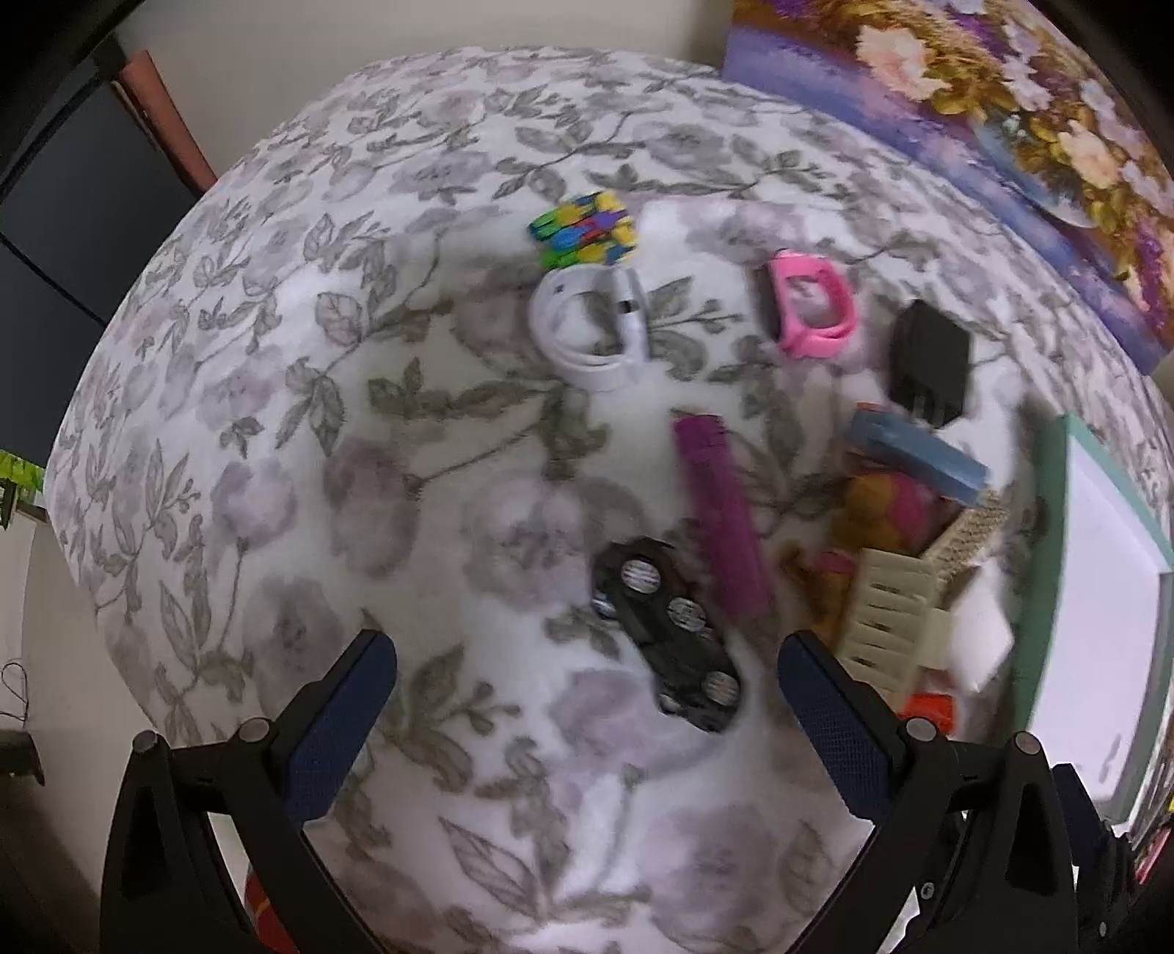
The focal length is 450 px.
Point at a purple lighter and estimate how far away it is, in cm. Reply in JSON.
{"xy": [720, 514], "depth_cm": 16.4}
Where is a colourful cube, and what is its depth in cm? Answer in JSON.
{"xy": [582, 227], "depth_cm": 17.4}
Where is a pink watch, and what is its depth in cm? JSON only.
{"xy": [807, 304], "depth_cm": 19.6}
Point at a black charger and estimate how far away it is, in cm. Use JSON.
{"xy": [928, 362], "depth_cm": 15.8}
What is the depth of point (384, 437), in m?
0.187
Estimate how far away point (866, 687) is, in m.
0.075
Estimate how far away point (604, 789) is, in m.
0.148
